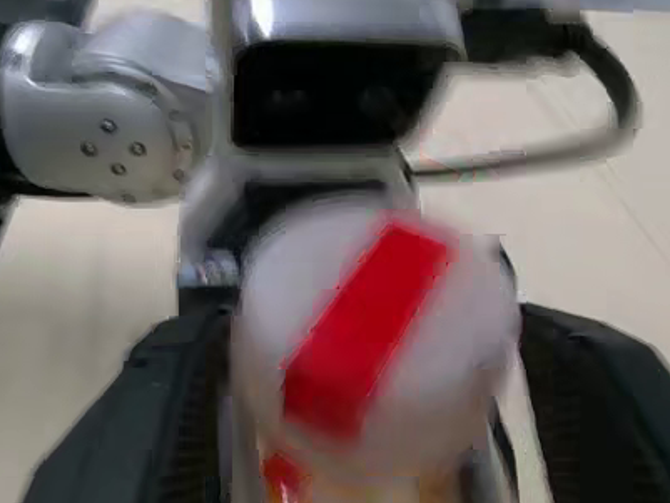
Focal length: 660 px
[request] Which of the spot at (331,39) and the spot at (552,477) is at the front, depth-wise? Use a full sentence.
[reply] Between the spot at (331,39) and the spot at (552,477), the one more in the foreground is the spot at (552,477).
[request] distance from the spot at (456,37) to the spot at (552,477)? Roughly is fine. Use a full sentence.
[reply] The distance from the spot at (456,37) to the spot at (552,477) is 3 inches.
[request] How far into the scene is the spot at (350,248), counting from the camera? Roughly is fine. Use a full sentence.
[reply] The camera sees the spot at (350,248) at a depth of 4 inches.
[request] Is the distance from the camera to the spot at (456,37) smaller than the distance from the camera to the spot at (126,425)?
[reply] Nope
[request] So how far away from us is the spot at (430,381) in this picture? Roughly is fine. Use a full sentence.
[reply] The estimated depth of the spot at (430,381) from the camera is 3 inches.
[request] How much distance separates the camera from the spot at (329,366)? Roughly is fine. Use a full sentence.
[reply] The spot at (329,366) appears at a camera distance of 3 inches.
